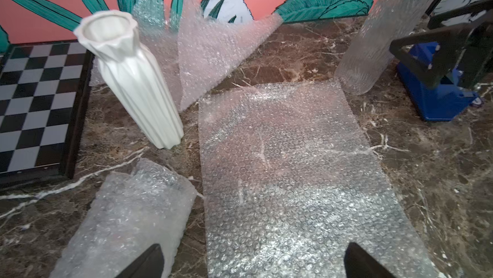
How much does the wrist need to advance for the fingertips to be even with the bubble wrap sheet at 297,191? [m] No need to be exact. 0.18 meters
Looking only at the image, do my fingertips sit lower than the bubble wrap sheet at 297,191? yes
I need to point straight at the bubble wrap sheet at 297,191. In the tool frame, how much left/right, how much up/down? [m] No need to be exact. right 0.07 meters; down 0.11 meters
